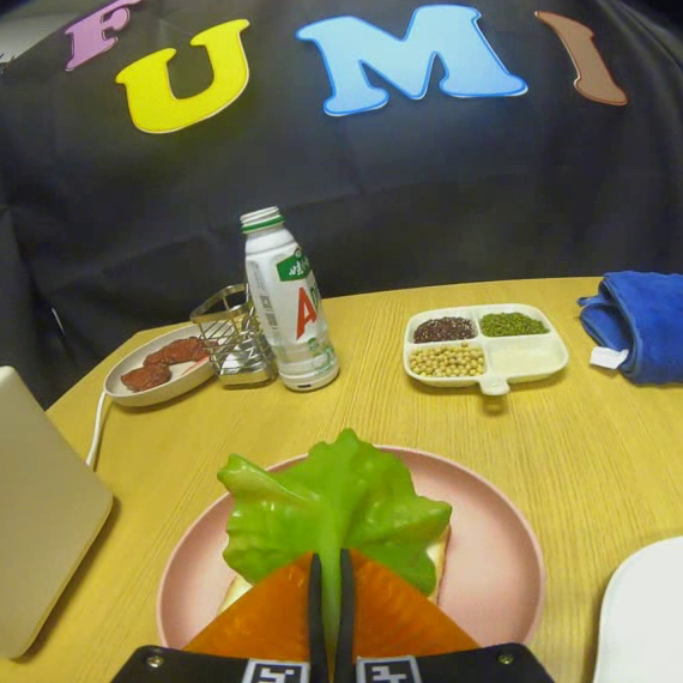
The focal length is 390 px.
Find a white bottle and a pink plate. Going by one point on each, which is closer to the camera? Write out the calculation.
White bottle: at (289, 303), depth ≈ 34.8 cm
Pink plate: at (496, 555), depth ≈ 18.5 cm
Comparison: 18.5 < 34.8
Closer: pink plate
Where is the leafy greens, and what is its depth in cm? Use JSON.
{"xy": [330, 505], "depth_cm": 16.0}
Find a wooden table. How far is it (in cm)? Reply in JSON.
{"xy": [636, 458], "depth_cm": 22.1}
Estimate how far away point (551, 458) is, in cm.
25.1
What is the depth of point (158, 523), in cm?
28.6
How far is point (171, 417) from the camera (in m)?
0.43
